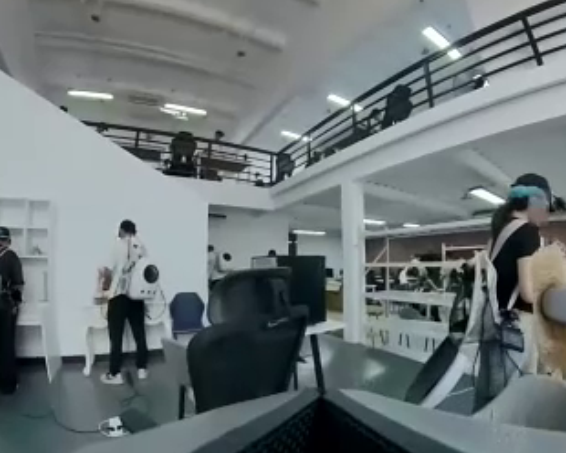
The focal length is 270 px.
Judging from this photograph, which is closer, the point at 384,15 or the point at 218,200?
the point at 384,15

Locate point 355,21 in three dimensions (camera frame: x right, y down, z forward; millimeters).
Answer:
(1069, -3426, 3942)

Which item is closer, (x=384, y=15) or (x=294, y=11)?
(x=384, y=15)

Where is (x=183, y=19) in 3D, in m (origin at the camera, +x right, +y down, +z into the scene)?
(-1.952, -3.893, 4.562)

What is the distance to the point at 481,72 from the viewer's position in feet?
7.876

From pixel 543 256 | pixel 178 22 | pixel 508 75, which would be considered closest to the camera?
pixel 543 256

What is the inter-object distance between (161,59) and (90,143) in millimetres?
3459

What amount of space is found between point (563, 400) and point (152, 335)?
3704mm

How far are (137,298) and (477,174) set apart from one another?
4.874 m

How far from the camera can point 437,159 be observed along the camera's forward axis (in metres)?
3.021

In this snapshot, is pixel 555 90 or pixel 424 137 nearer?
pixel 555 90

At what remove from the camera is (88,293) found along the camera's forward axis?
2.830 meters

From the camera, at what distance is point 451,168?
349.2 centimetres

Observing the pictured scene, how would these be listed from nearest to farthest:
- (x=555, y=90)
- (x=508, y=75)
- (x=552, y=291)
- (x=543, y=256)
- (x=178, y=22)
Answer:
(x=552, y=291) → (x=543, y=256) → (x=555, y=90) → (x=508, y=75) → (x=178, y=22)

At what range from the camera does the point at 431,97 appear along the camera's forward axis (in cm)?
285.9

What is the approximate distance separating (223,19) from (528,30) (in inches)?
194.22

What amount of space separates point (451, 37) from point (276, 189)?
14.159 ft

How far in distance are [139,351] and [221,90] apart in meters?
6.127

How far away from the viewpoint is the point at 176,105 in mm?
6296

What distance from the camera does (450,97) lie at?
2767mm

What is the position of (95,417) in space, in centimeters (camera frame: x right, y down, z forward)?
(-149.7, 140.2, 165.9)

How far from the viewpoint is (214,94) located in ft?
21.899

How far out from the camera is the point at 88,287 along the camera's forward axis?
2.837 m
